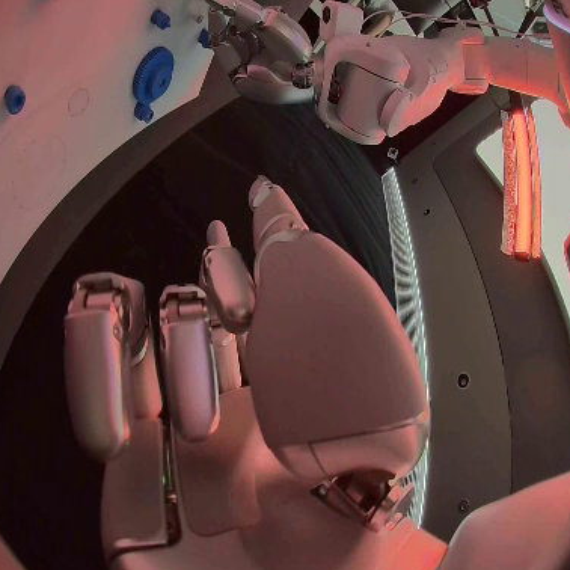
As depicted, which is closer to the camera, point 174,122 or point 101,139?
point 101,139

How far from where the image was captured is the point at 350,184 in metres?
1.742

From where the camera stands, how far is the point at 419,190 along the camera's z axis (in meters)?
2.022

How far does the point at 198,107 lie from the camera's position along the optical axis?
370 mm

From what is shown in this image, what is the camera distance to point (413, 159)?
2.311m

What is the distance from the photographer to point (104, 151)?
0.168 metres

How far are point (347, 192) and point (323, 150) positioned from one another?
0.353 m

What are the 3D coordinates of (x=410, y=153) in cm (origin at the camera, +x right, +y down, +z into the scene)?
(186.3, -149.4, 239.5)

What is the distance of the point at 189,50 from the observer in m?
0.185

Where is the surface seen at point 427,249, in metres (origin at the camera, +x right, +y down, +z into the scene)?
(1.349, -0.243, 1.649)

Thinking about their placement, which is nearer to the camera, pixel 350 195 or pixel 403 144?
pixel 350 195

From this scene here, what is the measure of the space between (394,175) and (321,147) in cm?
156.0

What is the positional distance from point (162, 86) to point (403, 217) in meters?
2.450

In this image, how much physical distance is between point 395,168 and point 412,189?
1.867 ft

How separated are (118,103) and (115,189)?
0.521 feet

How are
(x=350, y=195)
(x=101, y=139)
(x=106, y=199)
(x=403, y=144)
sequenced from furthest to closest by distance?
(x=403, y=144) > (x=350, y=195) > (x=106, y=199) > (x=101, y=139)

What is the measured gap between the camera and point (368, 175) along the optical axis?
2.350m

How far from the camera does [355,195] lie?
68.18 inches

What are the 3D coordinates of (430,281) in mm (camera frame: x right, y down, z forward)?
(1250, -5, 1502)

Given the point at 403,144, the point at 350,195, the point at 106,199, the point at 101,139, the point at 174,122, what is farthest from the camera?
the point at 403,144

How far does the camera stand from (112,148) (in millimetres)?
180

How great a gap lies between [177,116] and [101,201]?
0.660 ft

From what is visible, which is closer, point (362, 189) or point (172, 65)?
point (172, 65)
